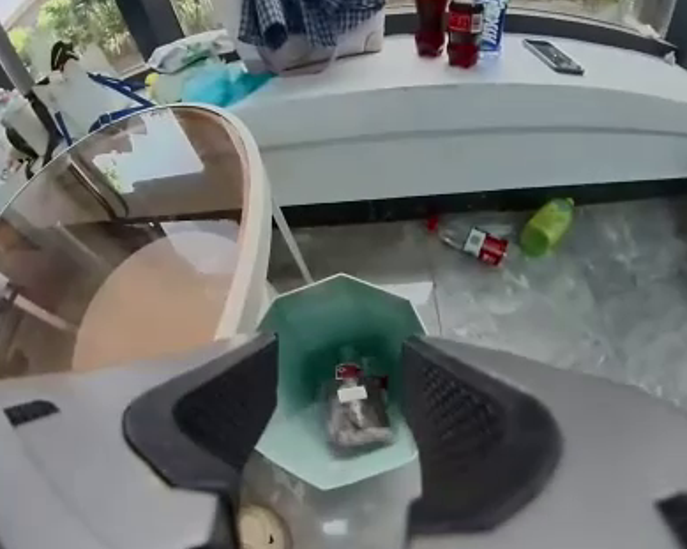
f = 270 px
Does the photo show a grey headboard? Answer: No.
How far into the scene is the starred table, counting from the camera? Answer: I can't spot any starred table.
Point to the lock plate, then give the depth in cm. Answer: I can't find the lock plate in this picture.
